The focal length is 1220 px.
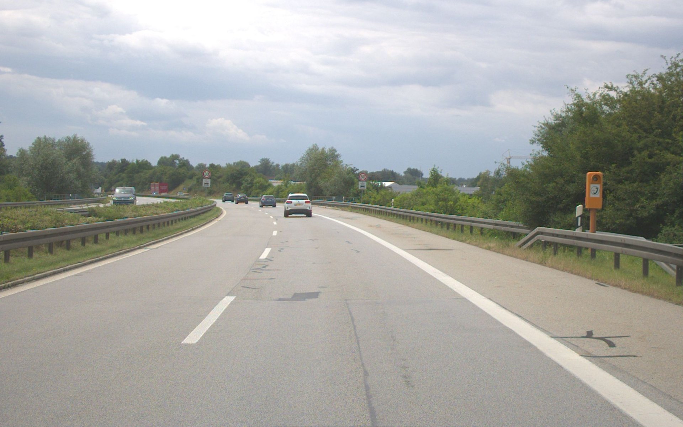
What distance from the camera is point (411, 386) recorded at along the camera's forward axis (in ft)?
32.3

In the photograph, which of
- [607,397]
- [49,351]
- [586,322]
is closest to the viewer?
[607,397]

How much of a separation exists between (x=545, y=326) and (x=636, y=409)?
5516 millimetres

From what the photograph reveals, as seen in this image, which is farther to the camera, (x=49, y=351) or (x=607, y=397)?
(x=49, y=351)

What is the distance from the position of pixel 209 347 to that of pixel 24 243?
37.5ft

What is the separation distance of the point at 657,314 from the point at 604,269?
279 inches

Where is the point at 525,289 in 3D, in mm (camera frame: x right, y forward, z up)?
(3049, 19903, -1308)

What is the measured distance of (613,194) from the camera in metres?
27.7

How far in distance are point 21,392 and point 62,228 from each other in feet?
65.0

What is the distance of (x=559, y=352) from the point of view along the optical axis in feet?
39.0

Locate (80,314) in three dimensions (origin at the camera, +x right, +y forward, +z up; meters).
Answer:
(-3.45, 16.28, -1.39)

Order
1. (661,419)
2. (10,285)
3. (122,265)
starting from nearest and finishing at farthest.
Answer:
(661,419) < (10,285) < (122,265)

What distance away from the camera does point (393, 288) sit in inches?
797

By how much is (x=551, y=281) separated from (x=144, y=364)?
11.9 m

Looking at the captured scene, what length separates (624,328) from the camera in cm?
1393

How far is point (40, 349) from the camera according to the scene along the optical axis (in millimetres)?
12463

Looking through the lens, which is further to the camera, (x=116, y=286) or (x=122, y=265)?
(x=122, y=265)

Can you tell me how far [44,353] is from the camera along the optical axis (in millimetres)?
12002

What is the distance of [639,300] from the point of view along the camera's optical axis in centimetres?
1769

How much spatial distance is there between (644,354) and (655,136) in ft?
68.2

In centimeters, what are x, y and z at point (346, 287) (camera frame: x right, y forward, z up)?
(13, 2068, -132)

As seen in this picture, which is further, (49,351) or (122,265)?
(122,265)

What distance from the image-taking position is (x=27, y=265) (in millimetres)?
23874
